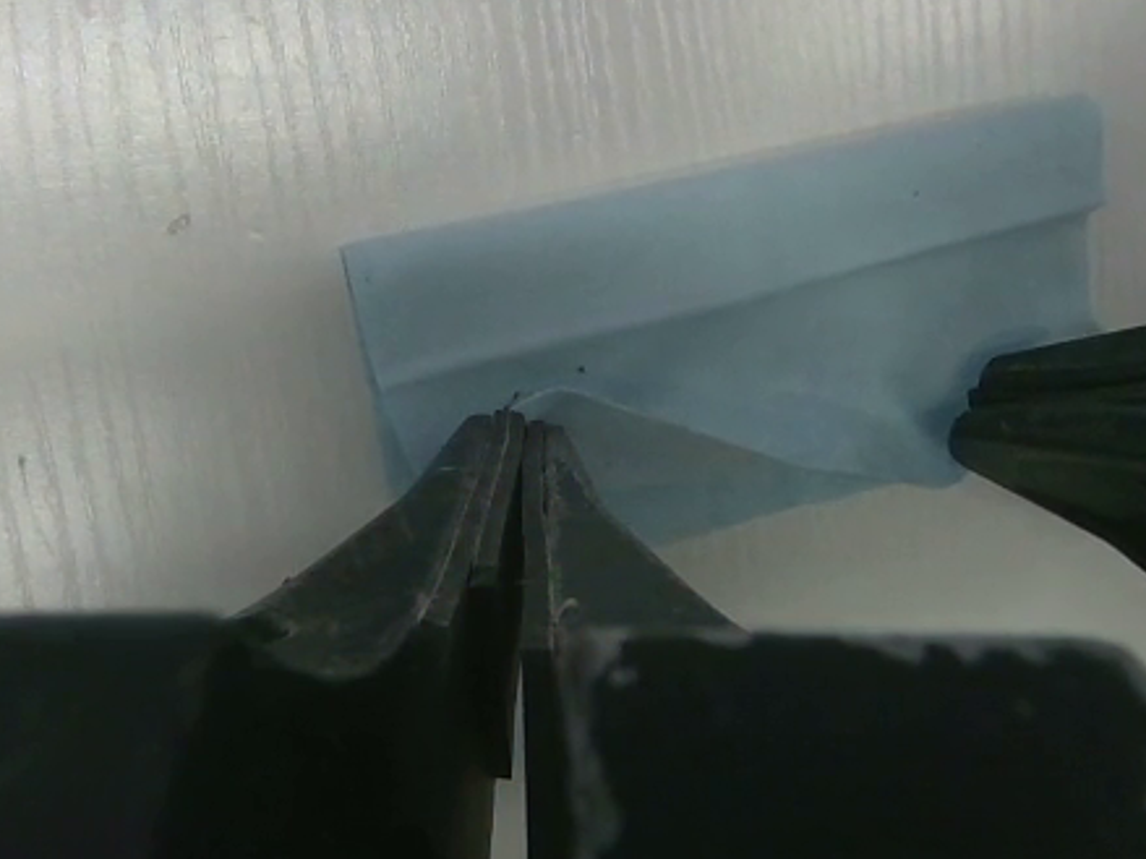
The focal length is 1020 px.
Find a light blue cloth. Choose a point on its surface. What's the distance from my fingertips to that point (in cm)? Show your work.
Where the fingertips would meet: at (509, 429), depth ≈ 15.0 cm
Light blue cloth: at (755, 340), depth ≈ 18.0 cm
Forward = object depth - fingertip depth = 18.0 - 15.0 = 3.0 cm
Right of the fingertips ≈ 4.3 cm
Down from the fingertips ≈ -1.2 cm
Distance = √(forward² + right² + down²) = √(3.0² + 4.3² + (-1.2)²) = 5.4 cm
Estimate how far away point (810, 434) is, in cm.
18.4
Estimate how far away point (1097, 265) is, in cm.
19.5
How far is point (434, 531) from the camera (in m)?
0.097
